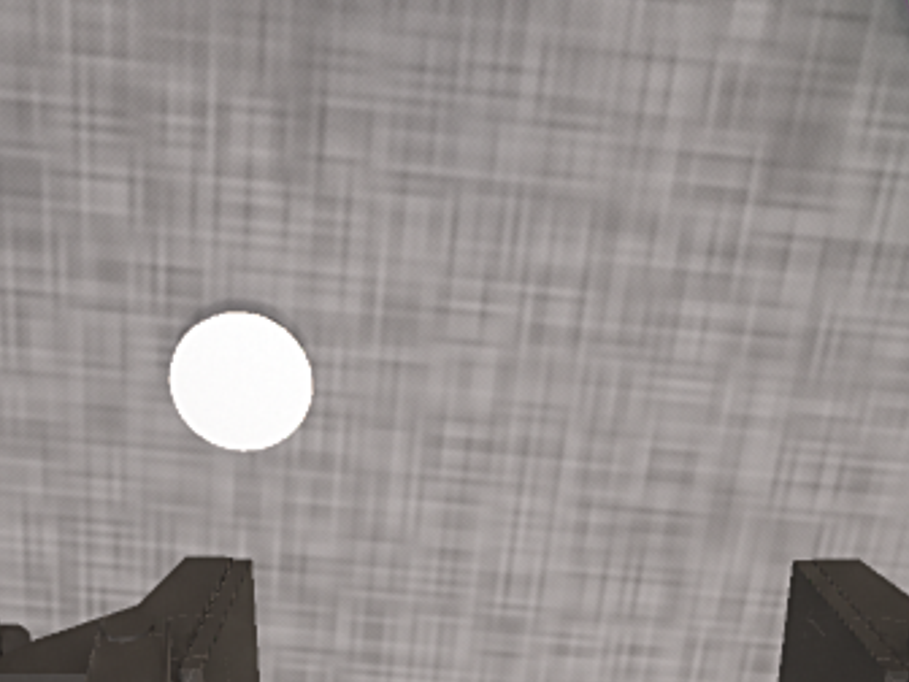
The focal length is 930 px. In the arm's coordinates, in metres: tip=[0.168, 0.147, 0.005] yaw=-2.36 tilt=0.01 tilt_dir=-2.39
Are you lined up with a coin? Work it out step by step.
Coin: pixel (242, 380)
Where the gripper would land: (491, 488)
Gap right in the picture ≈ -0.043 m
Gap up in the picture ≈ 0.020 m
Picture right, in the arm's axes = (cos(yaw), sin(yaw)) = (cos(-2.36), sin(-2.36)) = (-0.710, -0.704)
Picture up, in the arm's axes = (-sin(yaw), cos(yaw)) = (0.704, -0.710)
Move = gap right · picture right + gap up · picture up = -0.043 · (-0.710, -0.704) + 0.020 · (0.704, -0.710) = (0.045, 0.016) m
New position = tip + move = (0.168, 0.147) + (0.045, 0.016) = (0.213, 0.163) m
Length of the move = √(0.045² + 0.016²) = 0.048 m
Lined up (within 0.02 m)? 0.048 ≥ 0.02, so no
